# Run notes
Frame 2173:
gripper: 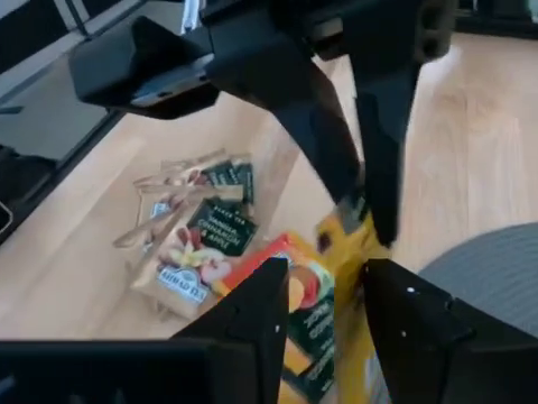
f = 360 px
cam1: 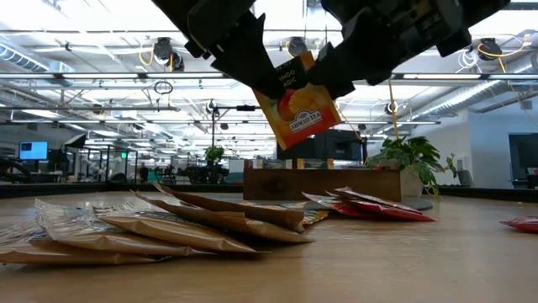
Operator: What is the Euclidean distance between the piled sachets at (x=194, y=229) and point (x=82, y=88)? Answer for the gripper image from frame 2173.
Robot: 5.3 in
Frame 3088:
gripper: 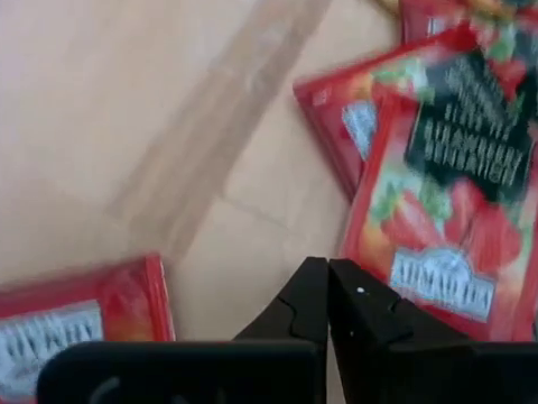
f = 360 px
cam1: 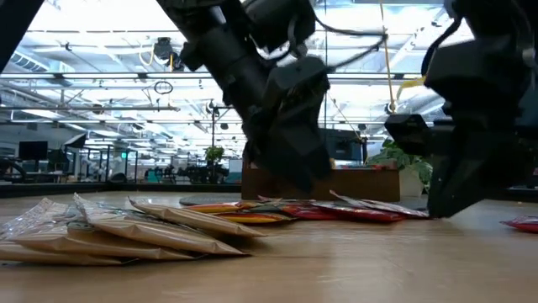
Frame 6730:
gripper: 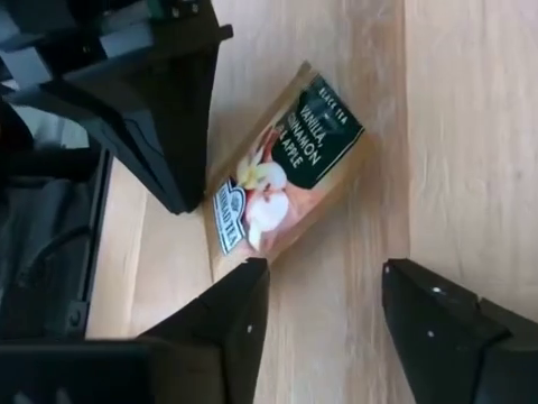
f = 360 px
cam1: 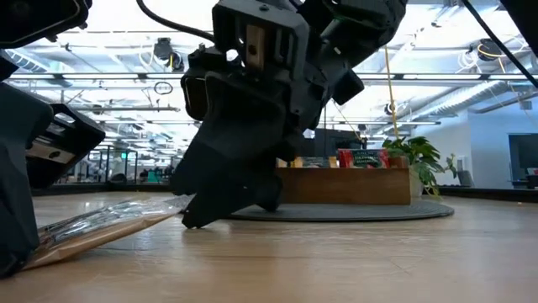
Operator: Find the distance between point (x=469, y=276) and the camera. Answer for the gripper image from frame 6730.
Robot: 3.7 in
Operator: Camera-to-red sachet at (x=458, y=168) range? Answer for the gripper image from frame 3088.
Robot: 4.5 in
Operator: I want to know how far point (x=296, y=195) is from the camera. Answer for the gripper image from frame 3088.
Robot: 4.6 in
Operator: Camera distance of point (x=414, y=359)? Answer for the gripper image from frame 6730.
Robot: 3.3 in
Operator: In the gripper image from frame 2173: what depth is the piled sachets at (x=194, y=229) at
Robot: 9.9 in
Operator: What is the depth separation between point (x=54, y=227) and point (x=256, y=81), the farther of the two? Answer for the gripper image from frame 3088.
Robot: 1.0 in
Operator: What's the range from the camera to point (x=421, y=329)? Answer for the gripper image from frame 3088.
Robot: 2.4 in
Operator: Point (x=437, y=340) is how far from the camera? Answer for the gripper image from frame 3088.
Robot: 2.2 in
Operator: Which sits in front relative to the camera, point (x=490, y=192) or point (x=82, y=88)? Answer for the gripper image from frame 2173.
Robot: Point (x=82, y=88)
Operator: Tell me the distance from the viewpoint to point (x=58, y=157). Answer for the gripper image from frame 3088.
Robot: 4.3 in
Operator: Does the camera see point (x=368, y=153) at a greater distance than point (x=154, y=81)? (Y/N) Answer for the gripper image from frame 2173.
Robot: N
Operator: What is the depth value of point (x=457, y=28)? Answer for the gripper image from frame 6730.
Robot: 4.3 in
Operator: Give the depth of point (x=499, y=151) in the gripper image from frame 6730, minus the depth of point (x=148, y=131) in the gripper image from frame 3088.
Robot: -0.8 in
